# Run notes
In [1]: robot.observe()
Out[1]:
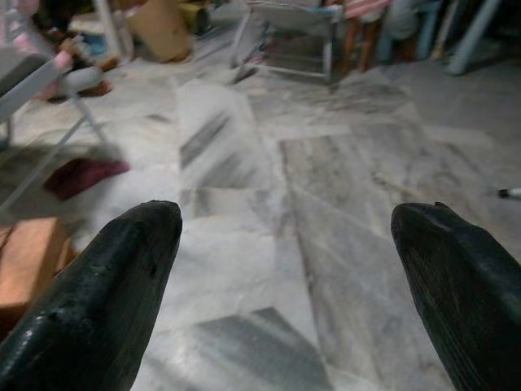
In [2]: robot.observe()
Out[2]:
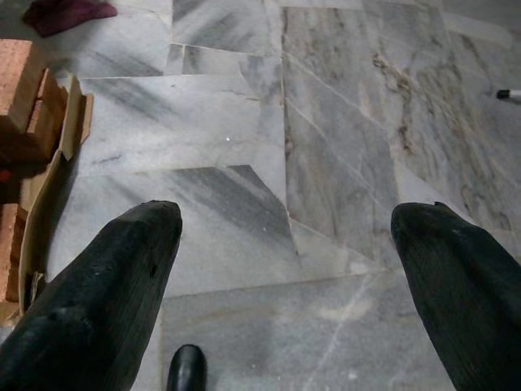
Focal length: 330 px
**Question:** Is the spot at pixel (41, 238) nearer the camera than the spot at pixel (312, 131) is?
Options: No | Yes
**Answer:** Yes

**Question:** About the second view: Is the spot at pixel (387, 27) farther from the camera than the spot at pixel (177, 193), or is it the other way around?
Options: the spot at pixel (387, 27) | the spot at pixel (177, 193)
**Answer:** the spot at pixel (387, 27)

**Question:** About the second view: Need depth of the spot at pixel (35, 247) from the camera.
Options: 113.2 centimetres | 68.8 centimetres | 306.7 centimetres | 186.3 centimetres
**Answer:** 68.8 centimetres

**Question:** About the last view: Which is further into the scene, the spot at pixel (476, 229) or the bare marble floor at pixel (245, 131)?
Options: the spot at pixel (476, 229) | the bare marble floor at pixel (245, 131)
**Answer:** the bare marble floor at pixel (245, 131)

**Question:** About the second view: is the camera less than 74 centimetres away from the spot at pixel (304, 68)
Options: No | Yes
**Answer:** No

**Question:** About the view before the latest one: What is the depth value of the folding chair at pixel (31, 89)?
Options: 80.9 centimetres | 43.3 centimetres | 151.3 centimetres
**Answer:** 80.9 centimetres

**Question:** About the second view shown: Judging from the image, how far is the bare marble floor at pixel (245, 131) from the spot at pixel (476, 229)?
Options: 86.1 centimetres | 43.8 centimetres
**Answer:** 86.1 centimetres

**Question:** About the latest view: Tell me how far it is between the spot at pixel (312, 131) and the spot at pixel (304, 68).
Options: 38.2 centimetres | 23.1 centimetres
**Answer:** 23.1 centimetres

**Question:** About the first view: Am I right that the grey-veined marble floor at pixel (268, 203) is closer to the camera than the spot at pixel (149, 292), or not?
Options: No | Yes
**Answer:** No

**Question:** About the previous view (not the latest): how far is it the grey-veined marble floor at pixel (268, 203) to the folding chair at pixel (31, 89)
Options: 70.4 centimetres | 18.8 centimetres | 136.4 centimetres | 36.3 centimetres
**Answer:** 70.4 centimetres

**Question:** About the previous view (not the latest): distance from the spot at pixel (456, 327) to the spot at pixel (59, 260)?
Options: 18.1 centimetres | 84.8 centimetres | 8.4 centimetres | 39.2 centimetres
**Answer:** 84.8 centimetres

